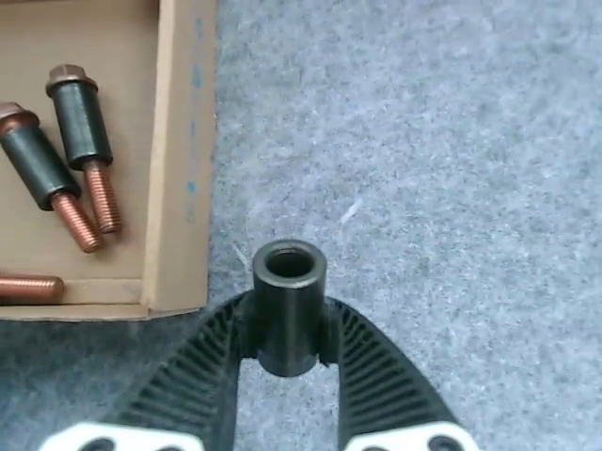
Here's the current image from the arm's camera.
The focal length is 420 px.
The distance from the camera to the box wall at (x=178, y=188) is 0.150 m.
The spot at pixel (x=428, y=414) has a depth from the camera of 0.081 m.
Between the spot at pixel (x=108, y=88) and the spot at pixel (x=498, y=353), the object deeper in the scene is the spot at pixel (x=108, y=88).
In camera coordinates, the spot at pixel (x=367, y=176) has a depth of 0.189 m.
